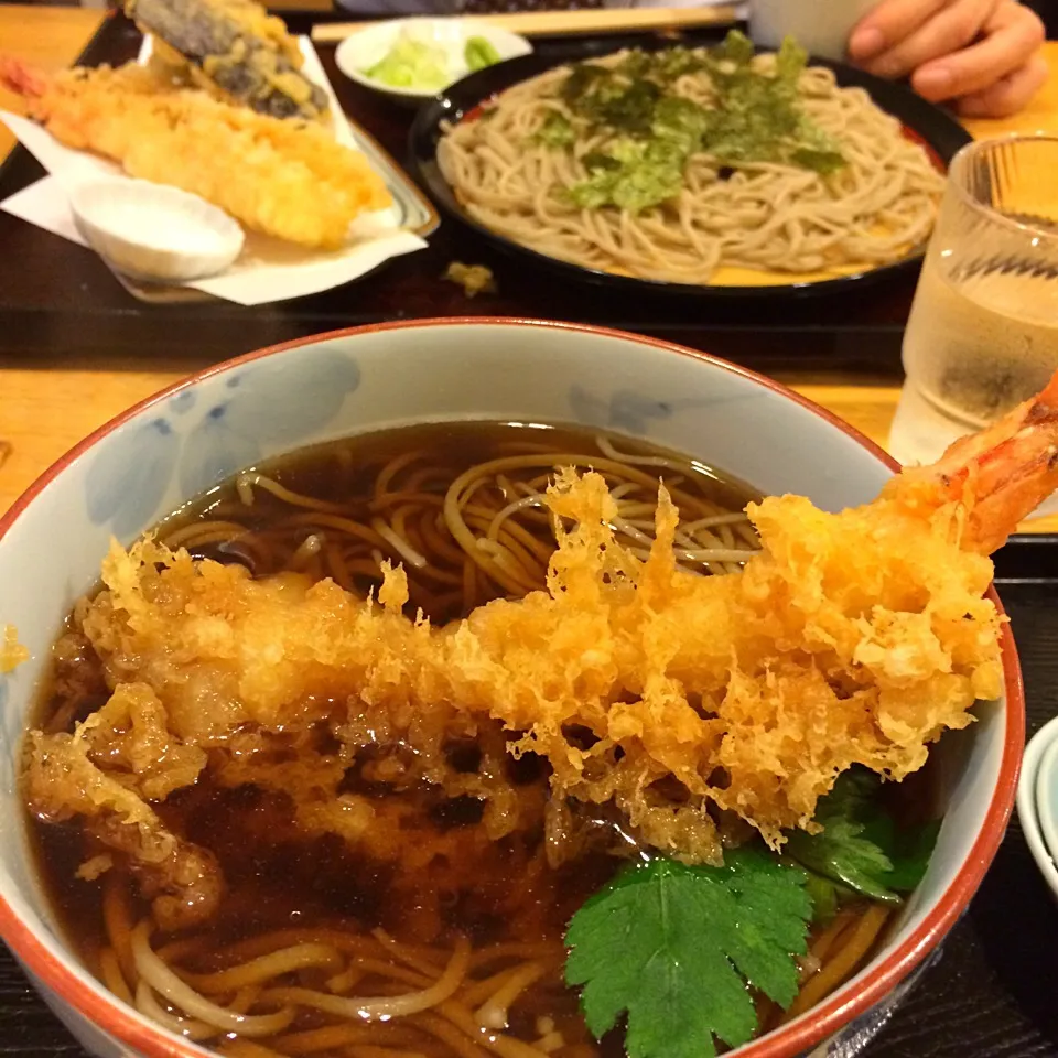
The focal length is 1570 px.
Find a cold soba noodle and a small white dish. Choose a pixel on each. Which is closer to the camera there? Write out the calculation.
Cold soba noodle: pixel (693, 168), depth: about 66.2 cm
Small white dish: pixel (429, 35), depth: about 74.8 cm
Depths: 66.2 < 74.8
Closer: cold soba noodle
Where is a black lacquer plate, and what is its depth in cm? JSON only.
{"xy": [537, 63], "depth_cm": 72.4}
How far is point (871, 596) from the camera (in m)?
0.40
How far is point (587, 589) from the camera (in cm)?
40.9
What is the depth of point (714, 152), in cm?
66.6
